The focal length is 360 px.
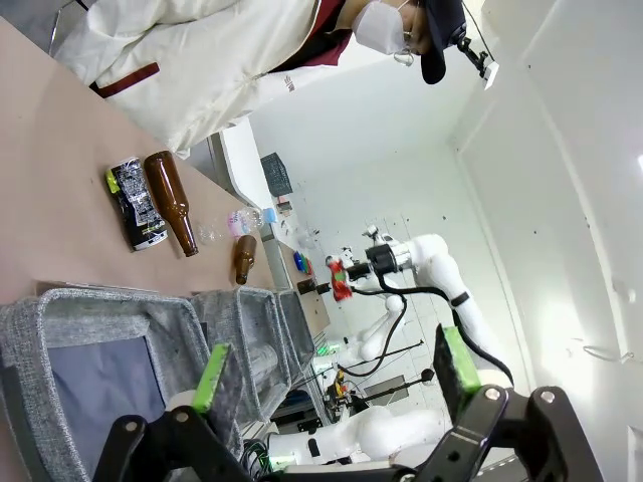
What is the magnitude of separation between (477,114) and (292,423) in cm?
334.9

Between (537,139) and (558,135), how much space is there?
0.307 metres

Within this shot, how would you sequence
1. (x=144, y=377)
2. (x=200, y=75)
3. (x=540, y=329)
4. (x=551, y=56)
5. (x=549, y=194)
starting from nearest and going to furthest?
(x=144, y=377) < (x=200, y=75) < (x=551, y=56) < (x=549, y=194) < (x=540, y=329)

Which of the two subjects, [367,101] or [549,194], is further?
[367,101]

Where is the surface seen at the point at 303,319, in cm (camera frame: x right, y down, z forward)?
(-6.1, 24.9, 122.2)

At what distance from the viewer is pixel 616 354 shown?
2.066 metres

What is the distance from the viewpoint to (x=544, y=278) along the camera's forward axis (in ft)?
9.816

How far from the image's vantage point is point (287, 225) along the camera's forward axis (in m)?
3.022

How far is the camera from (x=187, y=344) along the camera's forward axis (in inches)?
18.14

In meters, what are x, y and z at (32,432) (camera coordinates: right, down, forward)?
(-0.217, 0.139, 0.184)

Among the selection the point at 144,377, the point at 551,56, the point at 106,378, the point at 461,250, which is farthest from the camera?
the point at 461,250

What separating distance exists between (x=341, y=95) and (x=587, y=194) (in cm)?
226.5

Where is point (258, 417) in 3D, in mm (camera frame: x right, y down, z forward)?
(-95, 258, 504)

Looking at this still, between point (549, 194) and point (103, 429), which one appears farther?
point (549, 194)

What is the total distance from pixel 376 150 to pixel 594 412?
3599mm

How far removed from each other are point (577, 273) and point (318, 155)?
9.417 feet

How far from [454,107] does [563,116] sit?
1.600m

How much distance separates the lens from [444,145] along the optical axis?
421.6cm

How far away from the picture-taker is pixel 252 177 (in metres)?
1.636

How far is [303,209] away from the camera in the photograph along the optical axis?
4274 millimetres

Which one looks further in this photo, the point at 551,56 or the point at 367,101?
the point at 367,101

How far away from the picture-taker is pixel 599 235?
2094mm

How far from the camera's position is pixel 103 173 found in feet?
1.496
